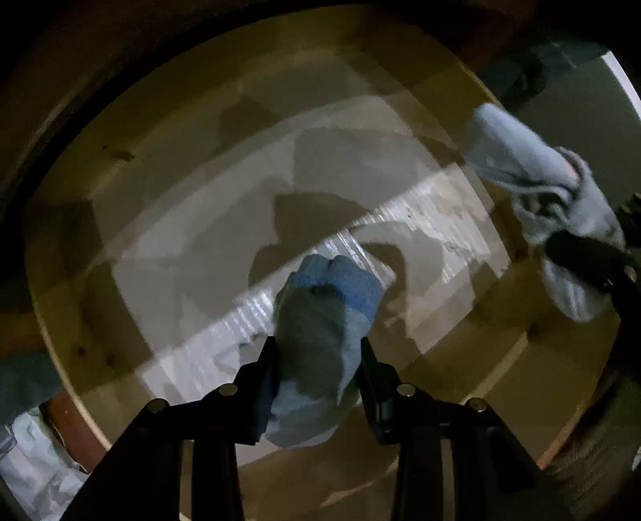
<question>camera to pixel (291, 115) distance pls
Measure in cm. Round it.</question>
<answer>16 cm.</answer>
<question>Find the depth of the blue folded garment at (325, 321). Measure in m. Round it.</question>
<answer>0.09 m.</answer>
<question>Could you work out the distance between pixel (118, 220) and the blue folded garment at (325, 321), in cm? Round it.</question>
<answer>18 cm.</answer>
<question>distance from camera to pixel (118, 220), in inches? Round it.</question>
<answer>6 in.</answer>
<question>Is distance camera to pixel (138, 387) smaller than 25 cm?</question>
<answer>Yes.</answer>
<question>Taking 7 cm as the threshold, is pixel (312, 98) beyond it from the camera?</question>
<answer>Yes.</answer>
